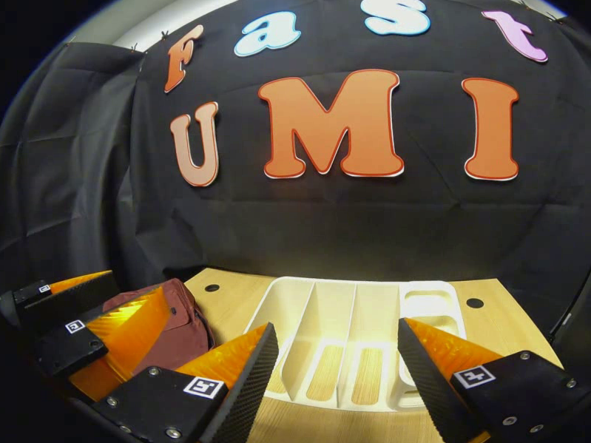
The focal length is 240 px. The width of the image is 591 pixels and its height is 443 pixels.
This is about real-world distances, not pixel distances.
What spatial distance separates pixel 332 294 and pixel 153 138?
0.973 m

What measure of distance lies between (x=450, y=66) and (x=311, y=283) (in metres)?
0.735

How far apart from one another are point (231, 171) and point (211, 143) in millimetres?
141

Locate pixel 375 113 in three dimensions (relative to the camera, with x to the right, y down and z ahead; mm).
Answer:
(200, -322, 539)

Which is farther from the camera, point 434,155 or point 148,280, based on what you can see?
point 148,280

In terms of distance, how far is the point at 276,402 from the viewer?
1.068 feet

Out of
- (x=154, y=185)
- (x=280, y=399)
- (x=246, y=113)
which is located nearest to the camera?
(x=280, y=399)

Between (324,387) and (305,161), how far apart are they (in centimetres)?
63.6

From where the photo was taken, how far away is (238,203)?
78.8 cm

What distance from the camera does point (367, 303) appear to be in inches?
17.49

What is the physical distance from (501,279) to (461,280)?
15.8cm

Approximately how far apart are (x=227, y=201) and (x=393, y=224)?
0.546 meters

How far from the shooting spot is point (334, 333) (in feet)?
1.660

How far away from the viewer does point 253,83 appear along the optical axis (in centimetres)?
64.2

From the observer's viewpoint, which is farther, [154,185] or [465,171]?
[154,185]

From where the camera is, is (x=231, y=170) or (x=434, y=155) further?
(x=231, y=170)

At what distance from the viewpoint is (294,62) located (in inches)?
22.90

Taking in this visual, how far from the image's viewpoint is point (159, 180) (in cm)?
89.2

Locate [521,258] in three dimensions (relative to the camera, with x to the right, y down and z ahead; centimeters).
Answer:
(73.5, 13.9, 50.9)

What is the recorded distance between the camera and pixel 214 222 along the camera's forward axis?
85.6 centimetres

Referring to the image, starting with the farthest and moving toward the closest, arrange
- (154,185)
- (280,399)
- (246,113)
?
1. (154,185)
2. (246,113)
3. (280,399)

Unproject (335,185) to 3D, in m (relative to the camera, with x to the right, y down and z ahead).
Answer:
(0.110, -0.115, 0.649)

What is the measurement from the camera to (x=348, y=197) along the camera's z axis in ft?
2.126
